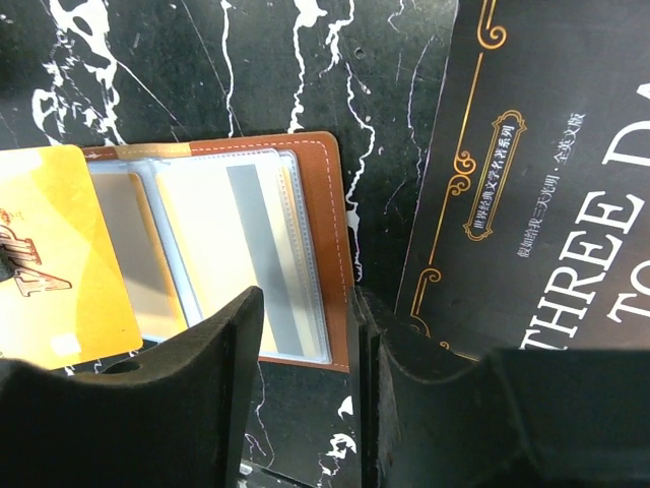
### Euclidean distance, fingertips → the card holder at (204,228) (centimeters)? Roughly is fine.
5

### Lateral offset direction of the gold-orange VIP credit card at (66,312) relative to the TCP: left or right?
left

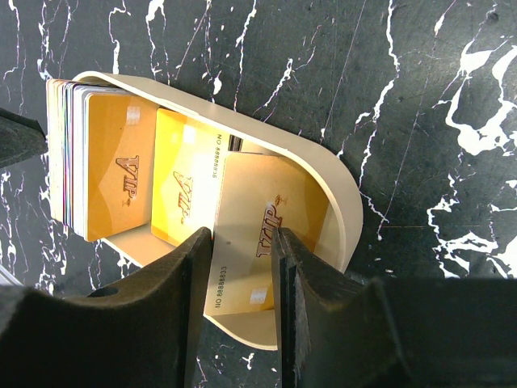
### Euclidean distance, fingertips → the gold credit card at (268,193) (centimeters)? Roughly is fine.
3

